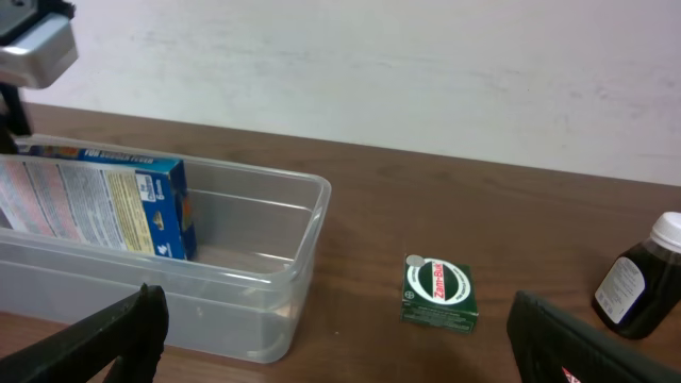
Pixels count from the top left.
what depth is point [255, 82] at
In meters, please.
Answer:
0.584 m
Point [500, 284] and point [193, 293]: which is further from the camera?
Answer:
Point [500, 284]
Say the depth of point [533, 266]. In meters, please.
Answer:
0.375 m
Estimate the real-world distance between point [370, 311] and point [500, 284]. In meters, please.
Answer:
0.143 m
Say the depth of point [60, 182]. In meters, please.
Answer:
0.289 m
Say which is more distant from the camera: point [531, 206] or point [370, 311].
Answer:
Point [531, 206]
